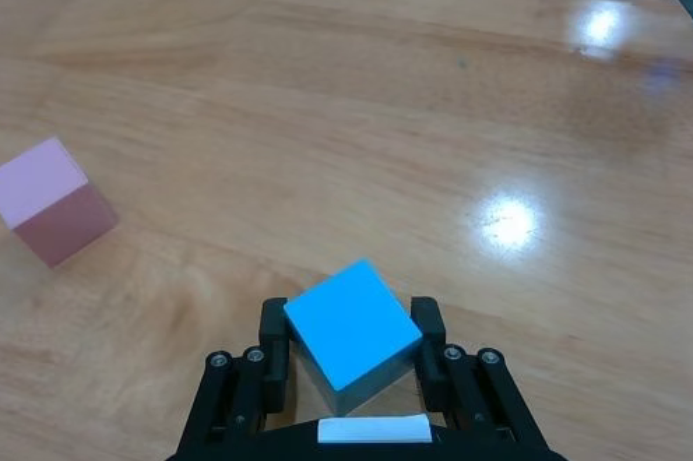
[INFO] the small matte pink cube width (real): 3.0cm.
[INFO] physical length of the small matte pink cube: 4.2cm.
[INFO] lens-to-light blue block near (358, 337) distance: 15.7cm.
